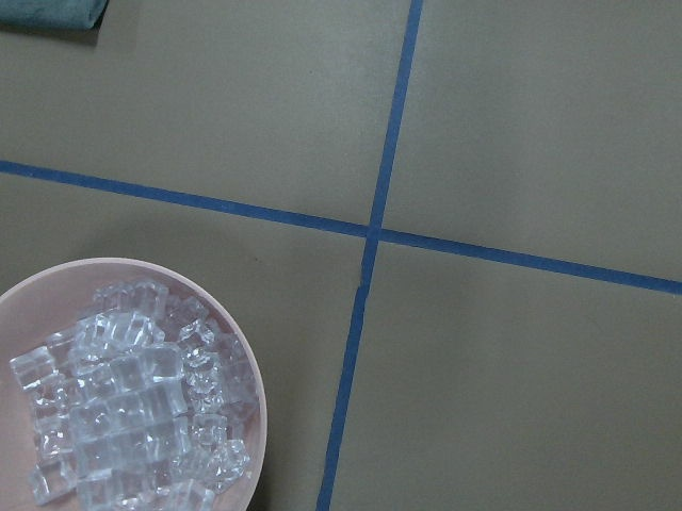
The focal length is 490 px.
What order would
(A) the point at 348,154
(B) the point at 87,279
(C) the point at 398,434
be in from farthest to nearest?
(A) the point at 348,154 → (C) the point at 398,434 → (B) the point at 87,279

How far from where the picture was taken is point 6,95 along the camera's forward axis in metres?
0.422

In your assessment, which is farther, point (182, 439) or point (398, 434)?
point (398, 434)

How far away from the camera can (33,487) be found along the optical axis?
337 mm

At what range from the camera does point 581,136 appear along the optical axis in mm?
408

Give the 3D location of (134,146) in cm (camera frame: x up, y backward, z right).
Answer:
(9.1, -41.4, -17.5)

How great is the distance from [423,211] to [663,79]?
23.2 centimetres

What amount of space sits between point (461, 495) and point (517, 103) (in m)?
0.318

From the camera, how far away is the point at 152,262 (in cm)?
40.3

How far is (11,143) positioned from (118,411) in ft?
0.832

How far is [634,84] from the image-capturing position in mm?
412

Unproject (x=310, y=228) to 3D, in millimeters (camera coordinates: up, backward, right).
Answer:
(21, -403, -26)

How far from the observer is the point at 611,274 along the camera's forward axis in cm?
39.4

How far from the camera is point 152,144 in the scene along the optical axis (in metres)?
0.414

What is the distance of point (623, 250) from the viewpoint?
1.299ft

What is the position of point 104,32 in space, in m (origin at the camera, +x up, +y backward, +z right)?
(0.193, -0.427, -0.206)

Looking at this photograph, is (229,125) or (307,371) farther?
(229,125)

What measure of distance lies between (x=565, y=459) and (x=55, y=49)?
0.540 m

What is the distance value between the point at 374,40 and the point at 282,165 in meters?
0.134

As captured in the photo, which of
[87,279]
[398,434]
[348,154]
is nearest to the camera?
[87,279]

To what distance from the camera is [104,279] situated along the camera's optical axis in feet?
1.085

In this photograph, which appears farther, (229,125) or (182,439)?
(229,125)

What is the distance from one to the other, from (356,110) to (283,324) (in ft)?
0.616
